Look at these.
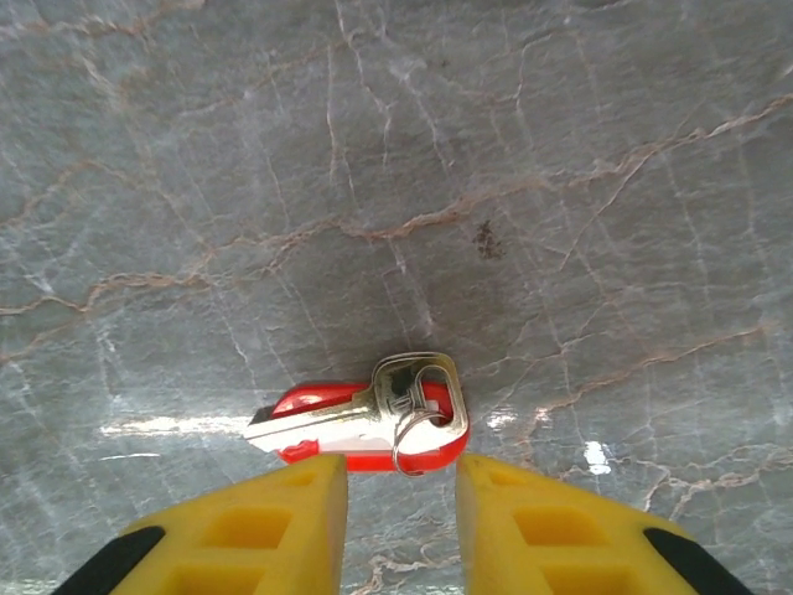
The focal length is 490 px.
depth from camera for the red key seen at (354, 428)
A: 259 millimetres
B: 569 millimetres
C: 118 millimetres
C: 118 millimetres
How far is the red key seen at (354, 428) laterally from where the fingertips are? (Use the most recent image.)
12 millimetres left.
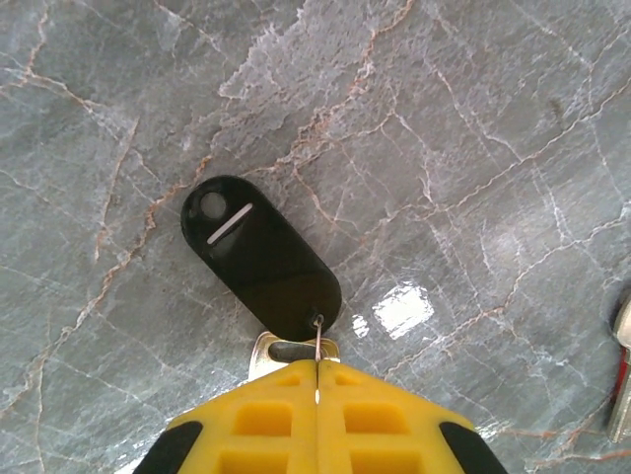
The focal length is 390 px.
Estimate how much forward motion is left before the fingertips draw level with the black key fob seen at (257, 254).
16 millimetres.
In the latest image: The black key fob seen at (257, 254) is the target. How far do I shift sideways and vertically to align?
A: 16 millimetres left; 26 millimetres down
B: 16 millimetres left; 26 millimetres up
B: 16 millimetres left; 26 millimetres up
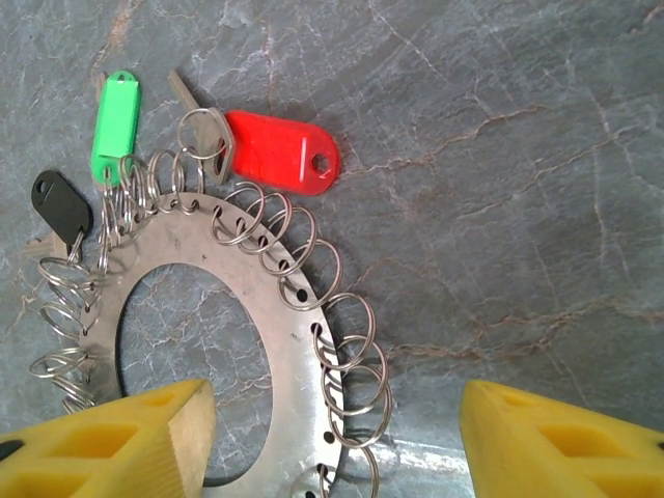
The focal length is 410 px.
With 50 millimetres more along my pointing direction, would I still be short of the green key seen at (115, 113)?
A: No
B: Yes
B: Yes
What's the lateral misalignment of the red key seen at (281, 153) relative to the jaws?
17 millimetres left.
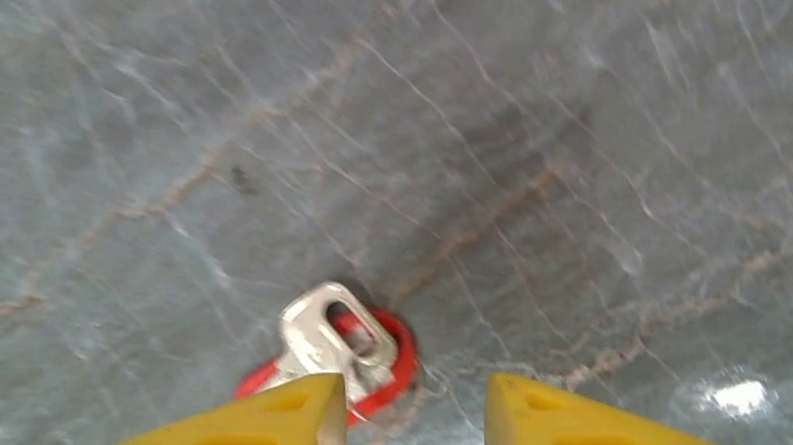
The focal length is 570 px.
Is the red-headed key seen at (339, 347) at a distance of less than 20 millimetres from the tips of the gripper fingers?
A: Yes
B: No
B: No
